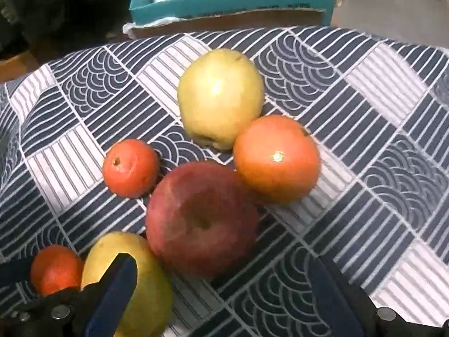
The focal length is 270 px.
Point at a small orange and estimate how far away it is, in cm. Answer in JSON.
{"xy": [277, 155], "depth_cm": 16.2}
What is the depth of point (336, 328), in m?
0.08
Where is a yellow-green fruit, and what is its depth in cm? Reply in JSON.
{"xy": [221, 88], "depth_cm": 17.8}
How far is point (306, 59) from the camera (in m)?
0.23
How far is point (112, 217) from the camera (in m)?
0.21
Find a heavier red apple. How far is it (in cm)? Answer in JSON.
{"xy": [202, 218], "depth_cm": 14.7}
